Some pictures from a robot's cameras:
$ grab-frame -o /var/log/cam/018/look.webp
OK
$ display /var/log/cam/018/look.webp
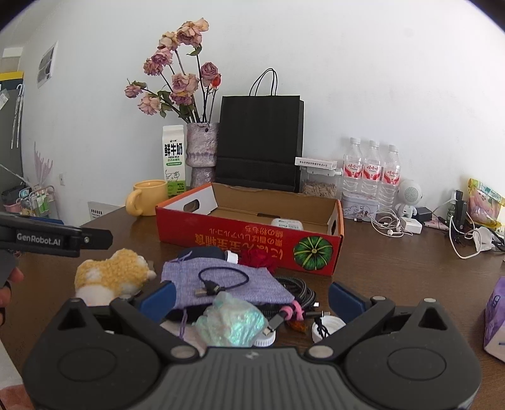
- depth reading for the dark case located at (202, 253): 12 inches
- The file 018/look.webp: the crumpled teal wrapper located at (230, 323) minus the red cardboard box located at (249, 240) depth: -7 inches
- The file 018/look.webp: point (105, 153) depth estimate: 40 inches
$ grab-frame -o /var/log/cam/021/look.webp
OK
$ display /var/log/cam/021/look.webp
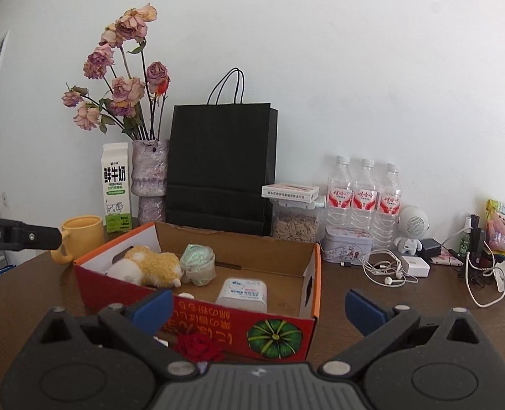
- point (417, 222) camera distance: 22 inches
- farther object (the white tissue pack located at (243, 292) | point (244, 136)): point (244, 136)
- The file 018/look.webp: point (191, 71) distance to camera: 29 inches
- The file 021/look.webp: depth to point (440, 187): 23 inches
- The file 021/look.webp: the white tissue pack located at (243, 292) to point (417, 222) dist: 18 inches
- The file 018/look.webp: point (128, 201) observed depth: 20 inches
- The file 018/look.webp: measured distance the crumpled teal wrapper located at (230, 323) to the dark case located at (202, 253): 6 inches
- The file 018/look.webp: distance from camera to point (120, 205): 43 inches
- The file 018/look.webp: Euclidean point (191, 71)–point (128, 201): 23 inches
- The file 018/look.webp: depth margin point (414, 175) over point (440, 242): 5 inches
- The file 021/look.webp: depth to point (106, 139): 32 inches
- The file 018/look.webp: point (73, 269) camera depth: 12 inches
